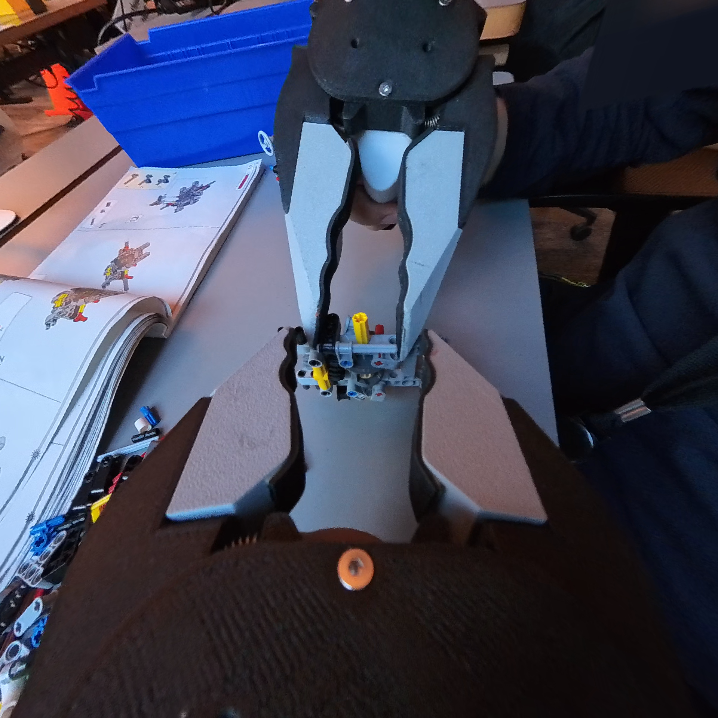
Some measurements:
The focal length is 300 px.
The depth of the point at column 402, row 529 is 15.6 cm.
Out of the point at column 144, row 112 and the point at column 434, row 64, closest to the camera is the point at column 434, row 64.
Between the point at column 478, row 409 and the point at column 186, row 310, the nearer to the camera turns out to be the point at column 478, row 409.
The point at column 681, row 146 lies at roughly 24.7 cm from the camera.
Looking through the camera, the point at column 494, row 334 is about 21.4 cm away.
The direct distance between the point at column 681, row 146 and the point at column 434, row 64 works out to 26.8 cm.
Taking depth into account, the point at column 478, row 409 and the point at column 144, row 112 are 49.9 cm apart.
